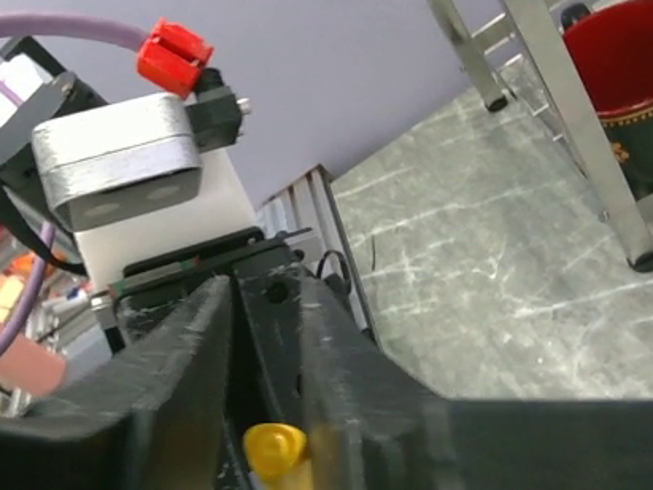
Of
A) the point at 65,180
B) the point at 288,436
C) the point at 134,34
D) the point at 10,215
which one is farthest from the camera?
the point at 10,215

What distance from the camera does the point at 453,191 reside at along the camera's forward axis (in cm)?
64.5

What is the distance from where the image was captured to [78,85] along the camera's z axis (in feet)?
0.779

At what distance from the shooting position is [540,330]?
0.499m

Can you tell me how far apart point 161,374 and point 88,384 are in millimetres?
10

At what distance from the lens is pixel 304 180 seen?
811 mm

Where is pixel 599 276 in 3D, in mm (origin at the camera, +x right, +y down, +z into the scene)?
(211, 23, 497)

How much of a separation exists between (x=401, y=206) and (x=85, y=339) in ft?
1.720

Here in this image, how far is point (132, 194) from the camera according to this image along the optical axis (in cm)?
17.2

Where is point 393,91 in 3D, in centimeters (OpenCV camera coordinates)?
(7.9, -18.5, 75.0)

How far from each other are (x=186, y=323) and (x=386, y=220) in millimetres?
577

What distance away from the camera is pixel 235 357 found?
205mm

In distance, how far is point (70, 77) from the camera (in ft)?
0.799

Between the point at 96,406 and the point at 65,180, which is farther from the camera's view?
the point at 65,180

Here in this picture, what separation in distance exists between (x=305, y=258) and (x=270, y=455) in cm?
9.4

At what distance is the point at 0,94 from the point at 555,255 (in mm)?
460

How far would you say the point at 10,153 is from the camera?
0.763 feet

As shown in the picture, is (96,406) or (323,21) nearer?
(96,406)

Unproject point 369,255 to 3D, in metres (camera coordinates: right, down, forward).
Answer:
(0.044, 0.010, 0.663)

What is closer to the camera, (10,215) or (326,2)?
(10,215)

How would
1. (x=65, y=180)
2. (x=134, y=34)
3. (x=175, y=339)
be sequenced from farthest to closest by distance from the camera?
(x=134, y=34)
(x=65, y=180)
(x=175, y=339)

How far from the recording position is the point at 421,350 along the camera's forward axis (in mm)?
552

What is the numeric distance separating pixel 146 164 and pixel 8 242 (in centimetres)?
130.2
